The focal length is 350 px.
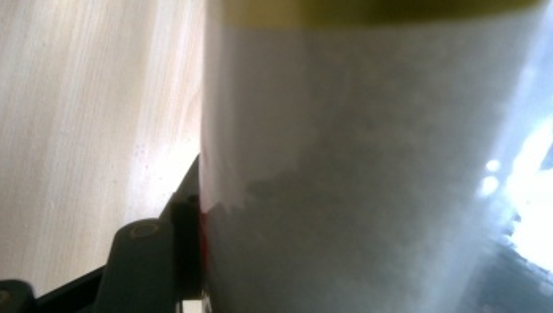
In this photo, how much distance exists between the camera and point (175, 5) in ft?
0.800

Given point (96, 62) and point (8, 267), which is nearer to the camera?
point (8, 267)

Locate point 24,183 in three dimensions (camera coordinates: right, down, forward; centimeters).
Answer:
(-10.8, 1.2, 14.6)

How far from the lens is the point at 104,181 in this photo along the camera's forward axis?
0.190 m

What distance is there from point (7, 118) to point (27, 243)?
0.055 m

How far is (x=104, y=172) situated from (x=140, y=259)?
14.5cm

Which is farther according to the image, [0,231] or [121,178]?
[121,178]

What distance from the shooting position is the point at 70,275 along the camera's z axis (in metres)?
0.172

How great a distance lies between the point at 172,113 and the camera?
0.817ft

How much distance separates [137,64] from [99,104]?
40 mm

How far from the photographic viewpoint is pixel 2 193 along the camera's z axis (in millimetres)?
137

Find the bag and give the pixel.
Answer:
[382, 164]

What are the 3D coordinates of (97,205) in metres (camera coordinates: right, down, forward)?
(-0.097, 0.027, 0.186)

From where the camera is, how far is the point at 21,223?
146 mm

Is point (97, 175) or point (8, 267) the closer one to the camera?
point (8, 267)

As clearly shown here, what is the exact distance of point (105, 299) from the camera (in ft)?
0.175

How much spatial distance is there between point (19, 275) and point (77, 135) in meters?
0.066

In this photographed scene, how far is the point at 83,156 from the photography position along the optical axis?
6.87 inches
